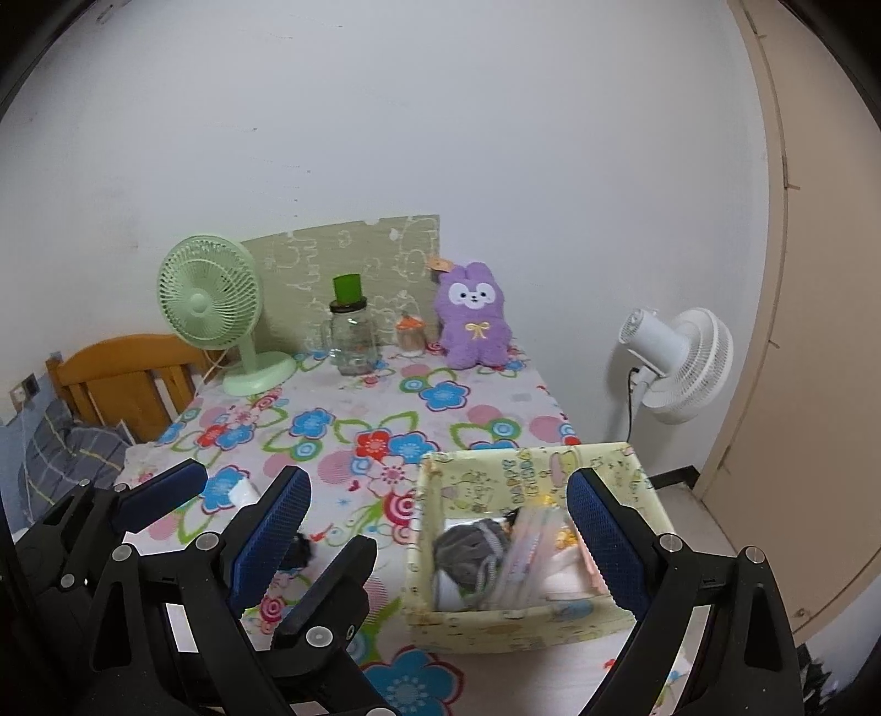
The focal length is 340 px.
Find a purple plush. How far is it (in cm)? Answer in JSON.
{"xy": [469, 302], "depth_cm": 62.6}
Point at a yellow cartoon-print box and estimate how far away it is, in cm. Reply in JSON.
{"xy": [466, 483], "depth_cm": 29.7}
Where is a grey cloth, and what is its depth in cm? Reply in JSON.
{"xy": [463, 550], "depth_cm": 23.9}
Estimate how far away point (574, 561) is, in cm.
22.6
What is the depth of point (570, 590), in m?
0.217
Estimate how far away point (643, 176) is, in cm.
59.4
